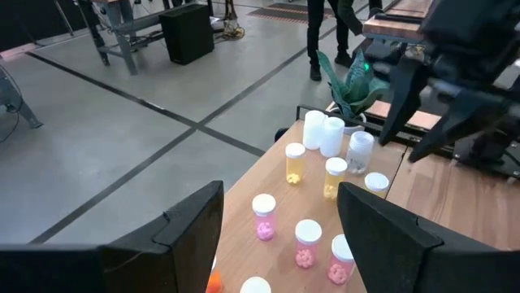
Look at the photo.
Which way must you shift to be aligned with the white cap at (307, 232): left or right?
Right, I think.
How far away from the viewer does the white cap at (307, 232) sit, in inches?
Close to 10.4 inches.
Would moving the gripper 3 inches in its pointing direction leave it still before the pink bottle at (264, 202)?
Yep
What is the two-direction offset between the gripper axis and the pink bottle at (264, 202), in inches?
You'd go 0.3 inches left and 4.0 inches down.
Given the wrist camera frame, should the end effector be moved up or down to point directly at the white cap at (307, 232)?
Head down to aim at the white cap at (307, 232).
